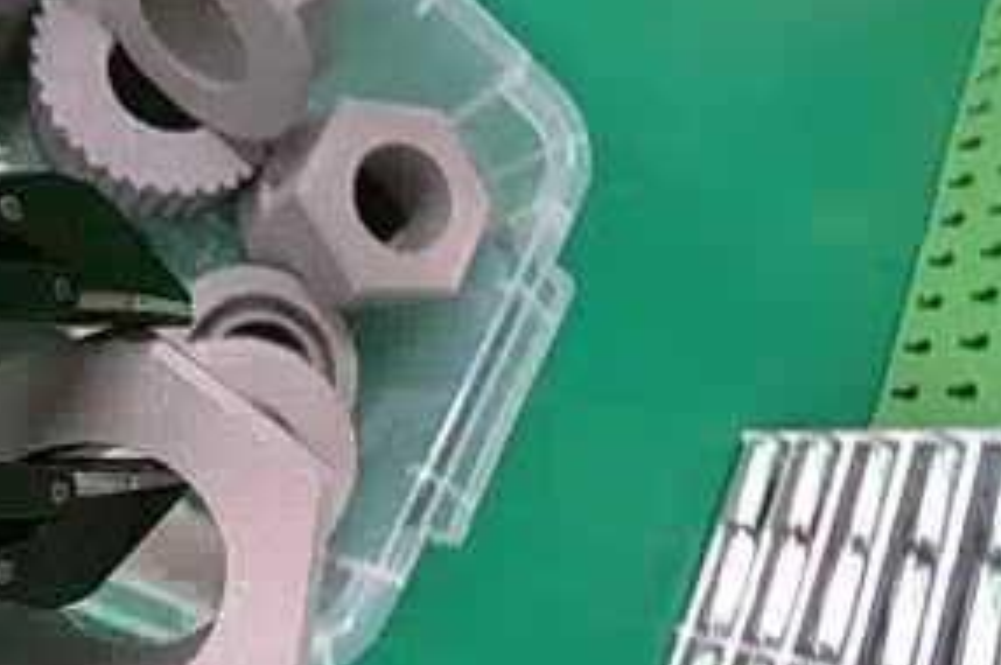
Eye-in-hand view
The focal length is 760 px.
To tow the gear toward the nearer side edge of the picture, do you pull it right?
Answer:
No.
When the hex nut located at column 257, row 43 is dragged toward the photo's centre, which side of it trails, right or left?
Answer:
Left.
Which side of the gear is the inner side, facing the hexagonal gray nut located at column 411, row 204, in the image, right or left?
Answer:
Right.
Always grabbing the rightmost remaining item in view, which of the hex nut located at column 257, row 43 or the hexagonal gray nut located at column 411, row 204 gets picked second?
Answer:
The hex nut.
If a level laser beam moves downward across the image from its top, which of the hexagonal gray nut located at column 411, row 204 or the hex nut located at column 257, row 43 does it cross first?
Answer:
The hex nut.
